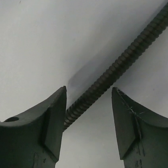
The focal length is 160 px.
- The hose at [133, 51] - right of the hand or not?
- Yes.
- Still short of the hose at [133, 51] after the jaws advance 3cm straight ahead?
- No.
